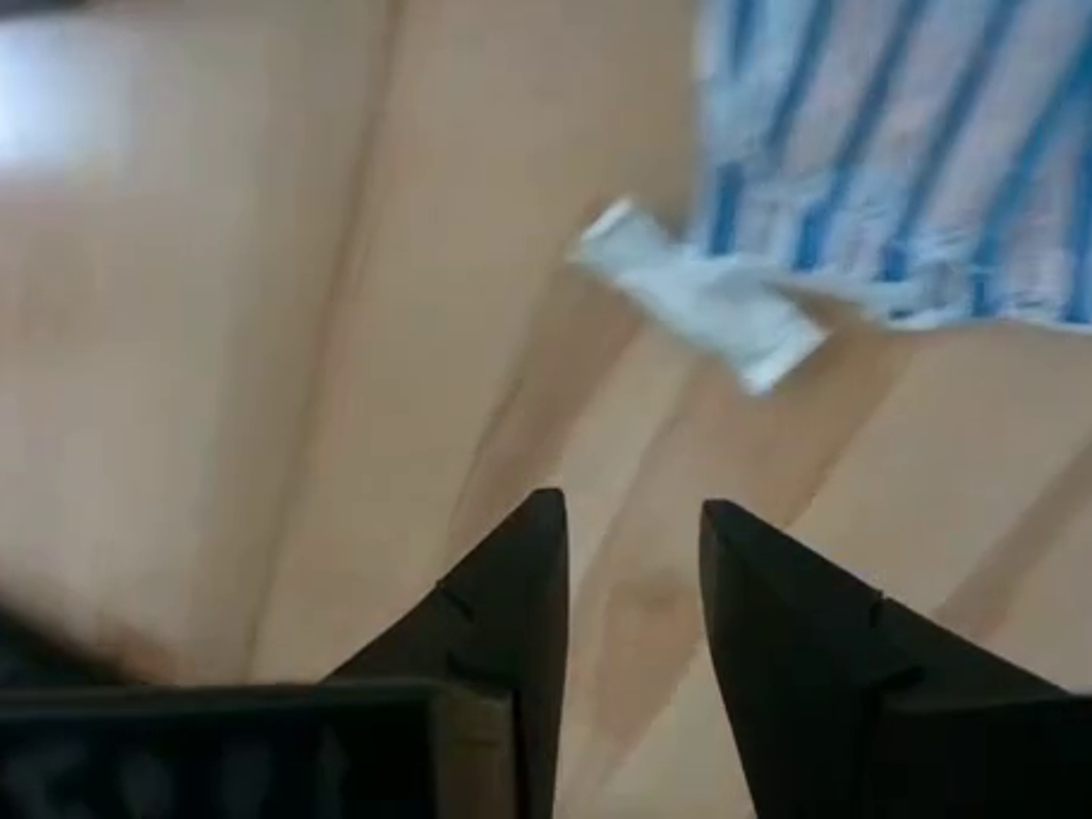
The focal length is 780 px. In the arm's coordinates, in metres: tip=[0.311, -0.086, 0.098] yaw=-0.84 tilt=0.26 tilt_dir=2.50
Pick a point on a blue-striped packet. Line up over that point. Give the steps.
Blue-striped packet: pixel (923, 149)
Spot straight below the gripper: (705, 330)
Gap right in the image ~ 0.043 m
Gap up in the image ~ 0.045 m
Image right, in the arm's axes = (cos(yaw), sin(yaw)) = (cos(-0.84), sin(-0.84)) = (0.667, -0.745)
Image up, in the arm's axes = (-sin(yaw), cos(yaw)) = (0.745, 0.667)
Move = gap right * image right + gap up * image up = 0.043 * (0.667, -0.745) + 0.045 * (0.745, 0.667) = (0.062, -0.002) m
Goal = tip + move = (0.311, -0.086) + (0.062, -0.002) = (0.373, -0.088) m
Distance to move = sqrt(0.062**2 + (-0.002)**2) = 0.062 m
Already lined up (within 0.02 m)? 0.062 >= 0.02, so no
